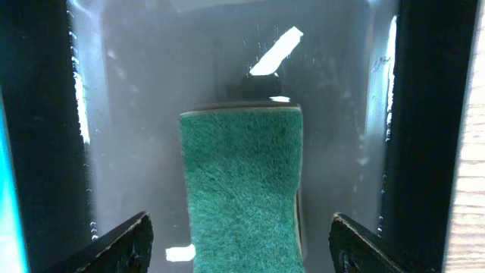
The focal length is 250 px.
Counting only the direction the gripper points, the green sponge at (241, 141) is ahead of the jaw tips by 2.5 centimetres.
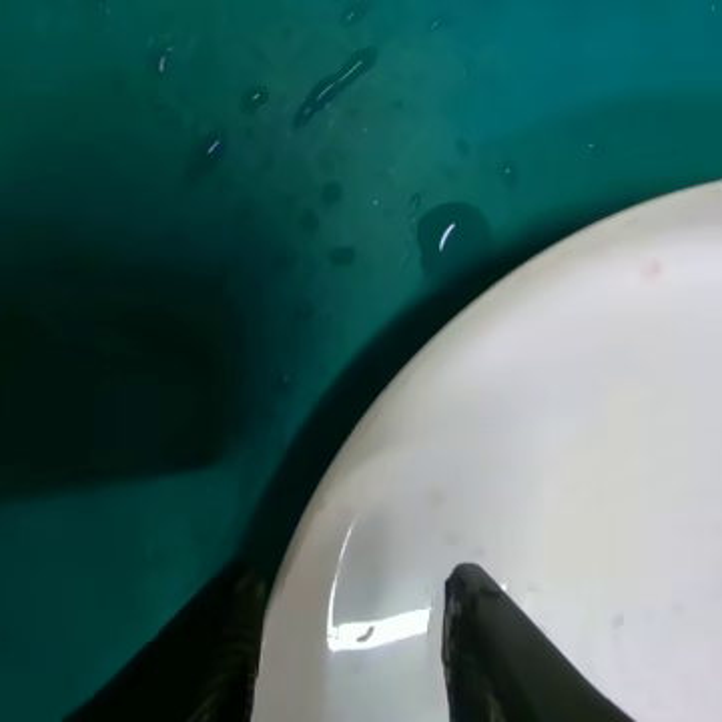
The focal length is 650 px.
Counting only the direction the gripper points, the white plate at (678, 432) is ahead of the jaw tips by 3.8 centimetres.
